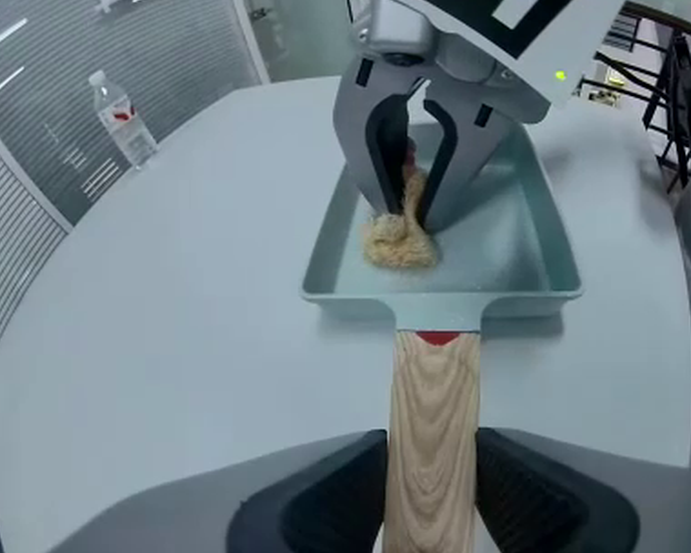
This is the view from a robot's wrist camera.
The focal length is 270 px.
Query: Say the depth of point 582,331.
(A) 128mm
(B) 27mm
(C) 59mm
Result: A
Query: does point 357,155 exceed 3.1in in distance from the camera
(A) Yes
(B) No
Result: A
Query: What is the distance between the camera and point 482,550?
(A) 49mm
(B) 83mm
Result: B
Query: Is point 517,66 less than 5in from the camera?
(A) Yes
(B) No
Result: A
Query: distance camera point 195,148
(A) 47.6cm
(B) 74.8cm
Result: A
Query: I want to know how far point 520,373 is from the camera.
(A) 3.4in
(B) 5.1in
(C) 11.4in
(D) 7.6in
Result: B
